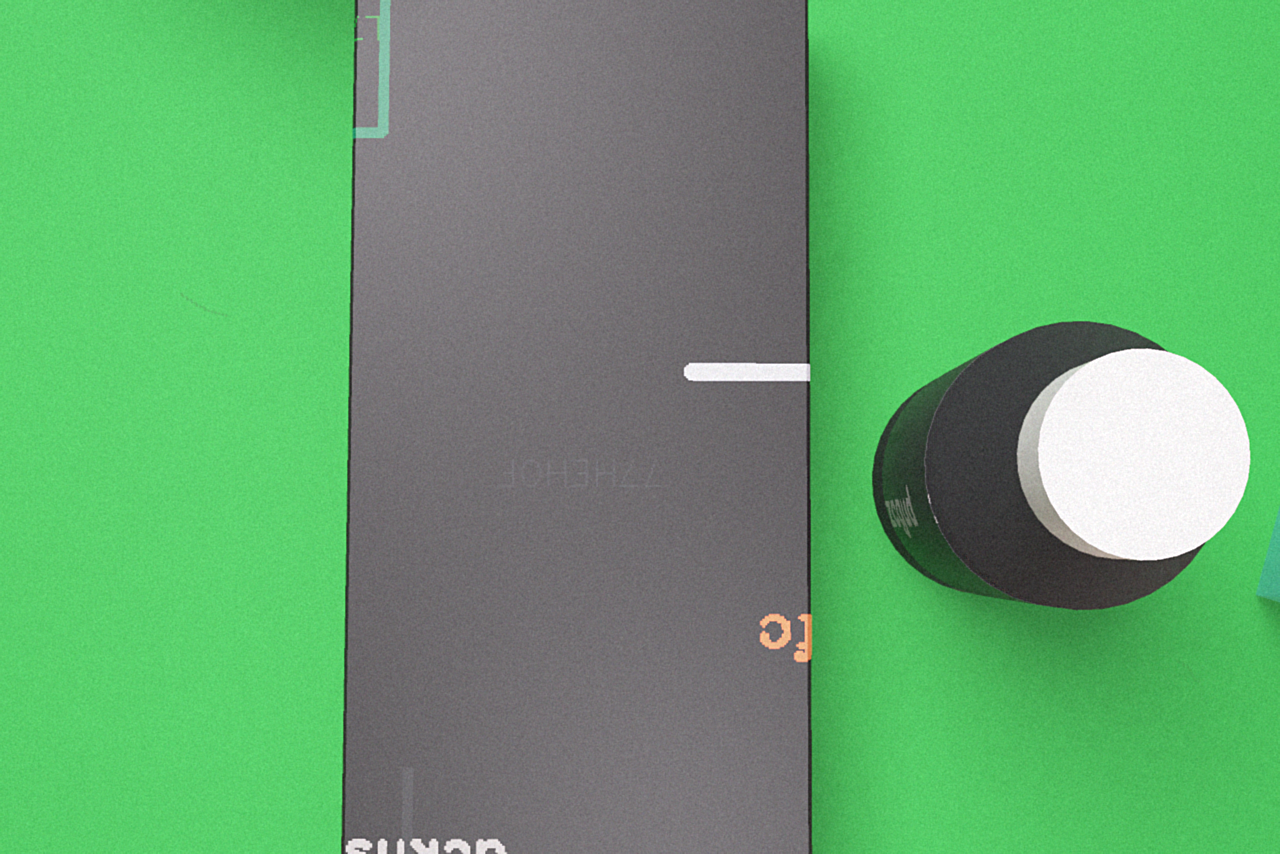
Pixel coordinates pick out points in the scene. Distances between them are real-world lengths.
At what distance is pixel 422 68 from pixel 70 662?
0.142 m

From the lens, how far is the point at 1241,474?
227 mm

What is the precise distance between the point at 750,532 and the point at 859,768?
0.215 ft

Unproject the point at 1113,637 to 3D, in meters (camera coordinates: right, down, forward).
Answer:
(0.098, 0.044, 0.330)

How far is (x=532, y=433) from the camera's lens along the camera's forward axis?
0.297 metres

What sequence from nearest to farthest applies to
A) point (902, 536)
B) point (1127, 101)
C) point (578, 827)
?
point (578, 827) → point (902, 536) → point (1127, 101)

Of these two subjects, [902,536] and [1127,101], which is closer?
[902,536]

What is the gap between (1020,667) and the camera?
0.330m

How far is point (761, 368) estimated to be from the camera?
29.7 cm

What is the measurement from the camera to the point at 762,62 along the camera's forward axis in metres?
0.301

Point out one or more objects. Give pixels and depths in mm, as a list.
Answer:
- bottle (1061, 468): 227 mm

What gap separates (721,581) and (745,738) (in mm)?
29

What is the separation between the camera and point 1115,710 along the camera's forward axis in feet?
1.080

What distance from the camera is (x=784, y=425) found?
29.7 cm

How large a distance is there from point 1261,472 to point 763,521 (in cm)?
11.3

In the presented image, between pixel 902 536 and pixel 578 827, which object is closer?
pixel 578 827

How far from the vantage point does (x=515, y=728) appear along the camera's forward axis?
0.293 meters

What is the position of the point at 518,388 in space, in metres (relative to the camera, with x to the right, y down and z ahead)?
(-0.023, -0.007, 0.297)
